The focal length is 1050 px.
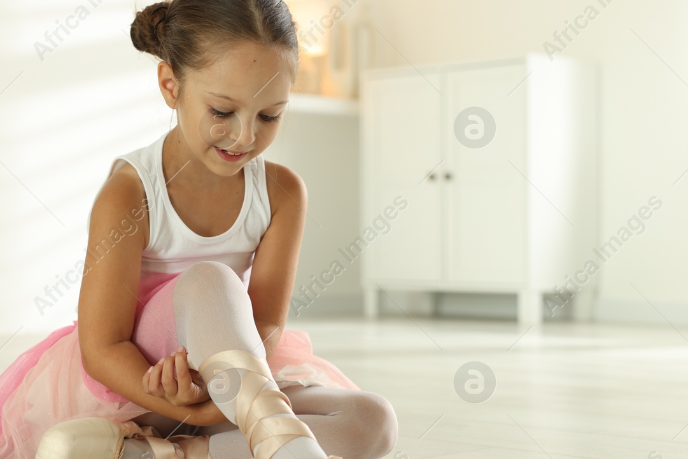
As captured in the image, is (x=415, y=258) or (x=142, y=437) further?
(x=415, y=258)

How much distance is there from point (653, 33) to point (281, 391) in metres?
3.37

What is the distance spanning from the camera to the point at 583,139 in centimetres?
439

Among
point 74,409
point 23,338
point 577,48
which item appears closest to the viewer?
point 74,409

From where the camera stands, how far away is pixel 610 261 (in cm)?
435

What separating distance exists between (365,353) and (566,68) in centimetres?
182

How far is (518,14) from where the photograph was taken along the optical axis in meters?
4.64

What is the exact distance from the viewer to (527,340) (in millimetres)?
3449

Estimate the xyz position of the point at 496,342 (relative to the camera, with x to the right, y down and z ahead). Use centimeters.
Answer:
(49, 36, 336)

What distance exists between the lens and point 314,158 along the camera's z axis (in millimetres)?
4905

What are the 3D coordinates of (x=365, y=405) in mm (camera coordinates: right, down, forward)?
(27, 218, 1297)

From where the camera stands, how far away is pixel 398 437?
5.39 feet

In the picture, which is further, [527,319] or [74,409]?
[527,319]

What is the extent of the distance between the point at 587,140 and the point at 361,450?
333 centimetres

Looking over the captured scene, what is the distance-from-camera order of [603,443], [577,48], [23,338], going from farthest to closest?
[577,48] > [23,338] > [603,443]

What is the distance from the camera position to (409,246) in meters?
4.53

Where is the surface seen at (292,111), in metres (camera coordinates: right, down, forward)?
(-0.23, -0.52, 4.62)

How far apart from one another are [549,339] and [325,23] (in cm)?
200

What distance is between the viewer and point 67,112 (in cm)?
401

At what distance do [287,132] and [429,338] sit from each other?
62.0 inches

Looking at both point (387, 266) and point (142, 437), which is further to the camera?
point (387, 266)

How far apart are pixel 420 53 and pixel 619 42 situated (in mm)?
1066

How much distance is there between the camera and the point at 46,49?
3.96 metres
